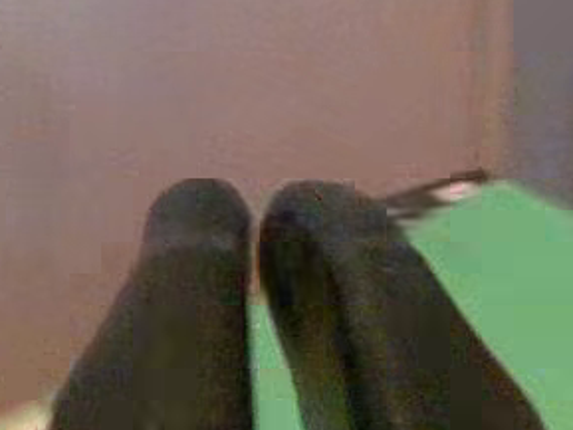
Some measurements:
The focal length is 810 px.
- the spot at pixel column 177, row 211 observed depth (cm): 8.9
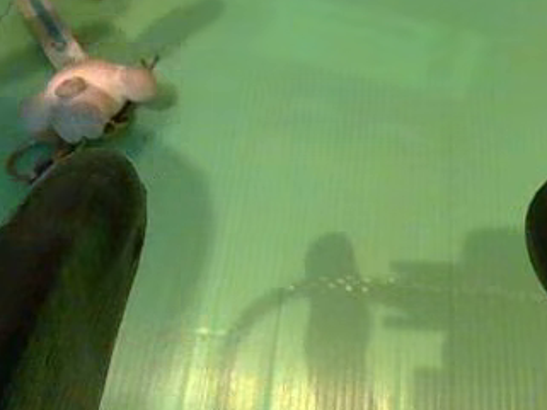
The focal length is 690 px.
- the spot at pixel column 120, row 281 observed depth (cm): 9.3
